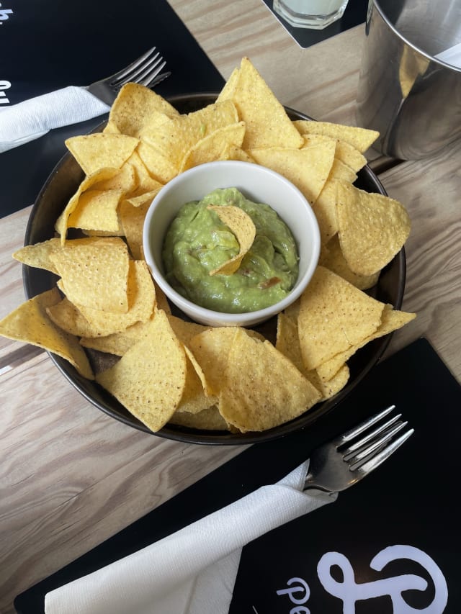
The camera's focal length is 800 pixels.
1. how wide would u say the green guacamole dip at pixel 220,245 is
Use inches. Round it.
roughly 3 inches
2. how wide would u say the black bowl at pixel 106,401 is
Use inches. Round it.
roughly 10 inches
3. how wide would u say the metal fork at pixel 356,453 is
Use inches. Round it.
roughly 1 inch
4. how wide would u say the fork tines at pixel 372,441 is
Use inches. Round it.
roughly 1 inch
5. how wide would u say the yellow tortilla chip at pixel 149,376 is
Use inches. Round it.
roughly 2 inches
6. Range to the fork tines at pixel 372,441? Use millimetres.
About 525 millimetres.
